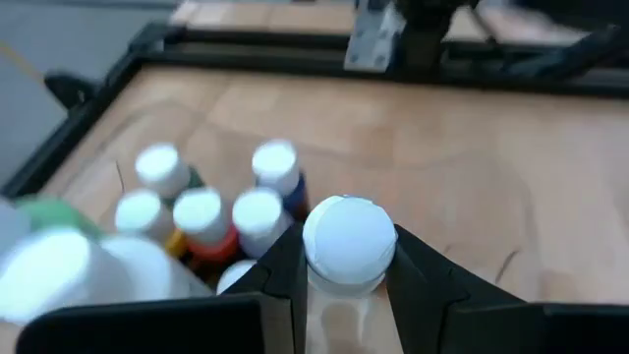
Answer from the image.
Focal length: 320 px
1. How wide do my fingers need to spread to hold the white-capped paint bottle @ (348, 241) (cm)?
About 2.5 centimetres
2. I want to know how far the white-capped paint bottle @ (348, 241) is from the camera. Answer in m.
About 0.088 metres
